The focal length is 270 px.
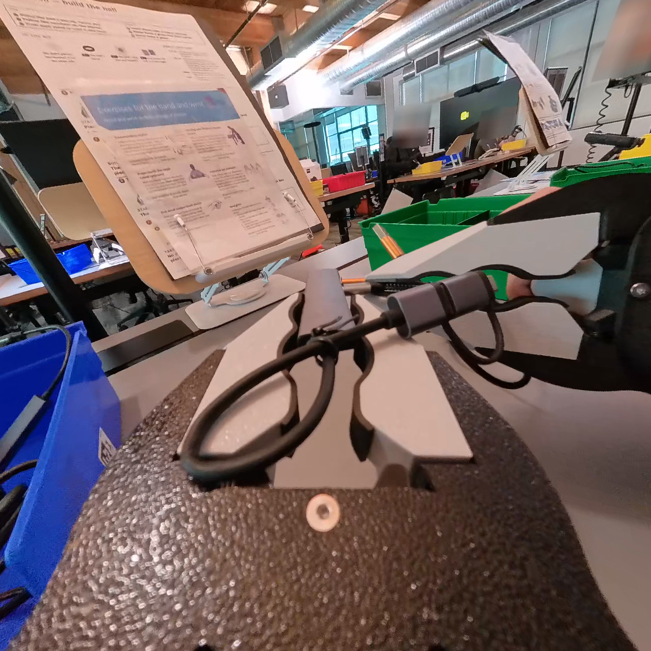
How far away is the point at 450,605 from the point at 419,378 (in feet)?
0.17

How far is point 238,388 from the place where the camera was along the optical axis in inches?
3.03

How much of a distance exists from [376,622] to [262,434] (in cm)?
4.0

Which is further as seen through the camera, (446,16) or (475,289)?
(446,16)

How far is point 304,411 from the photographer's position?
0.27 m

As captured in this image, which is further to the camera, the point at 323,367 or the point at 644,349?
the point at 644,349

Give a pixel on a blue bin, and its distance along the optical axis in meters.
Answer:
[70,405], 0.183 meters

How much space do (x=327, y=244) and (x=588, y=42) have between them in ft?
20.32

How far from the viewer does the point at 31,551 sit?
10.0 cm

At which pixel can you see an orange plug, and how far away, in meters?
(387,243), 0.199 meters

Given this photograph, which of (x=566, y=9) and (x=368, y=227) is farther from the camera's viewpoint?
(x=566, y=9)

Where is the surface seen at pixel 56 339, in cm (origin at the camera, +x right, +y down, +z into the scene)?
(-28.3, 1.4, 28.8)

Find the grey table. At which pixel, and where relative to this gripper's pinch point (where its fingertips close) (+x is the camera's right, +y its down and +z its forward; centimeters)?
(583, 461), offset (17.1, 10.5, 2.8)

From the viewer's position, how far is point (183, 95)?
1.419 ft

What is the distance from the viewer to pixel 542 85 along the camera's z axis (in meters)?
1.00

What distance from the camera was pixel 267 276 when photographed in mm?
613

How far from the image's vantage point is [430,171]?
329.5 cm

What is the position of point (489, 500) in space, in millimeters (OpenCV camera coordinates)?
(33, 36, 56)

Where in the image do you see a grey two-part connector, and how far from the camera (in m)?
[440, 303], 0.101 m

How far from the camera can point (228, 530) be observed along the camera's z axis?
0.156ft

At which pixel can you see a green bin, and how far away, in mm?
[422,229], 417 mm

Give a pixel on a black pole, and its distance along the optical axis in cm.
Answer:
(45,264), 60.1 cm

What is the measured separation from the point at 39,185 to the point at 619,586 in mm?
1812
